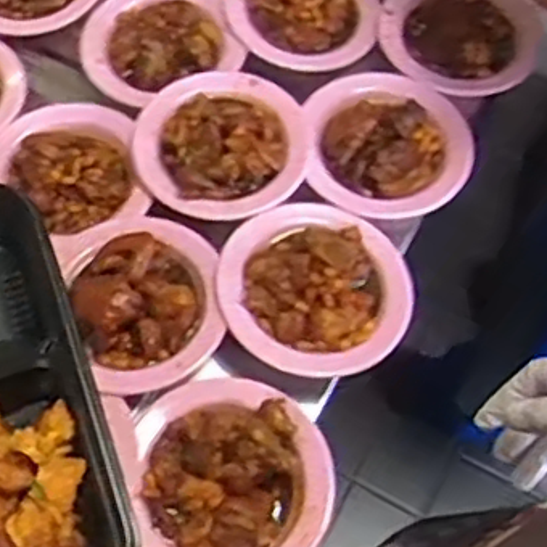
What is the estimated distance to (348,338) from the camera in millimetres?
681

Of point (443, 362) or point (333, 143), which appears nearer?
point (333, 143)

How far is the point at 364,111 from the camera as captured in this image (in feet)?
2.53

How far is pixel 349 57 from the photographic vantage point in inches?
31.83

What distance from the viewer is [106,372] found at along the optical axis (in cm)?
65.2

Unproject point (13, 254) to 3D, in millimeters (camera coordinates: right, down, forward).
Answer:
(-133, -9, 459)

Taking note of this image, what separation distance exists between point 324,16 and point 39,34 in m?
0.27

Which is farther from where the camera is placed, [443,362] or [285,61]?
[443,362]

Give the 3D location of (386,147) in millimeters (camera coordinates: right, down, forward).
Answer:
(95, -106, 754)

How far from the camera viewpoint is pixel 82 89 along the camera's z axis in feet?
2.63

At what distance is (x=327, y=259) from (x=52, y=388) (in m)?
0.30

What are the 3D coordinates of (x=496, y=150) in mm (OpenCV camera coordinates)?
(359, -199, 1457)

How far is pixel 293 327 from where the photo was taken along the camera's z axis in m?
0.68

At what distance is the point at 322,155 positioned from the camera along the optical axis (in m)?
0.76

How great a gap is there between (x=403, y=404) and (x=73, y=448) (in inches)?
43.25

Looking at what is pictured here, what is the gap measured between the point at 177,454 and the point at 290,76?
1.174 feet

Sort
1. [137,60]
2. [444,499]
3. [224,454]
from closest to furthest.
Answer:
[224,454] → [137,60] → [444,499]

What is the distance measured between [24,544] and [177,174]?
400 mm

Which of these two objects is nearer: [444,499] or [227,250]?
[227,250]

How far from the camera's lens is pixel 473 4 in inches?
33.58

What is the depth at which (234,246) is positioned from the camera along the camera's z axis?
713 millimetres

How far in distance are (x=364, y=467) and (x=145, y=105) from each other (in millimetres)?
835

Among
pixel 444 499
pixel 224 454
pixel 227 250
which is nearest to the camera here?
pixel 224 454
